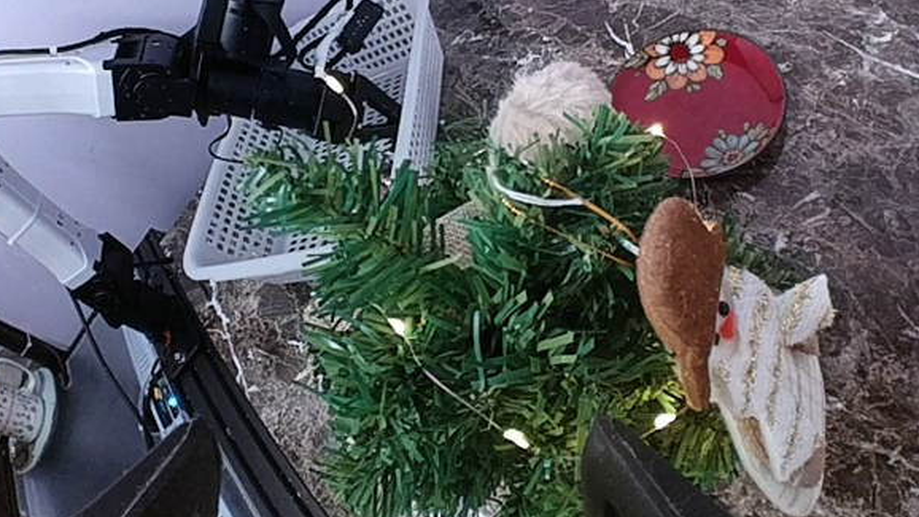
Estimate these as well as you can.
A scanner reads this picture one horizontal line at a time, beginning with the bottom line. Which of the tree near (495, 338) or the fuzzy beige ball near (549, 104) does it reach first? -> the tree
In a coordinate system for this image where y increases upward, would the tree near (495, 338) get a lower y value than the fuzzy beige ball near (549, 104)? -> yes
